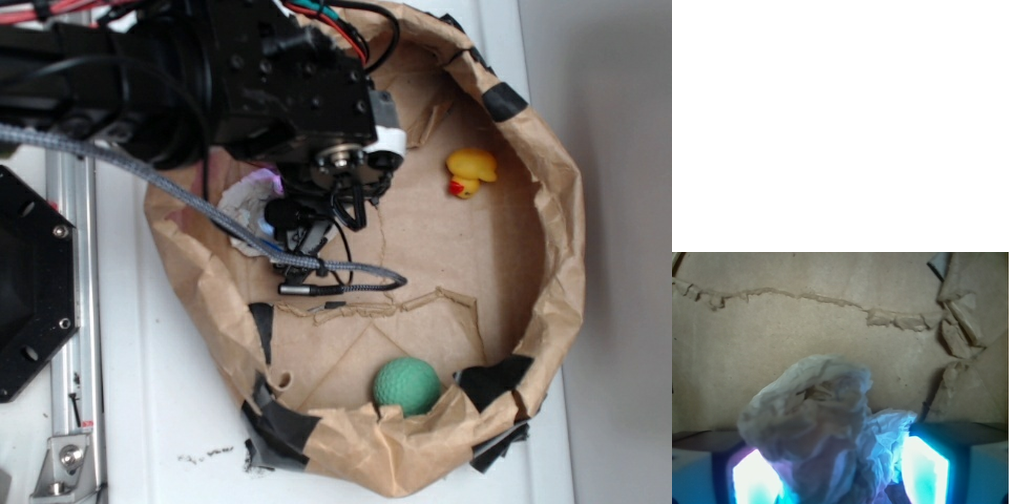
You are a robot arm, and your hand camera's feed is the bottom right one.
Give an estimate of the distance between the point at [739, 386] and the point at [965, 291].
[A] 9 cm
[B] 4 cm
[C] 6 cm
[A]
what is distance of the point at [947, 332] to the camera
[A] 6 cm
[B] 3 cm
[A]
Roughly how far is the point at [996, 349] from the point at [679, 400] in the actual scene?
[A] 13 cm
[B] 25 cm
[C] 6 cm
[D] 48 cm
[A]
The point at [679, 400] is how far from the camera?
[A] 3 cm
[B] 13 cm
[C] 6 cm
[C]
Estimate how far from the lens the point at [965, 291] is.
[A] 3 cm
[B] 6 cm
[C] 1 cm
[B]
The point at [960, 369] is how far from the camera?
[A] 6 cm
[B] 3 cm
[A]
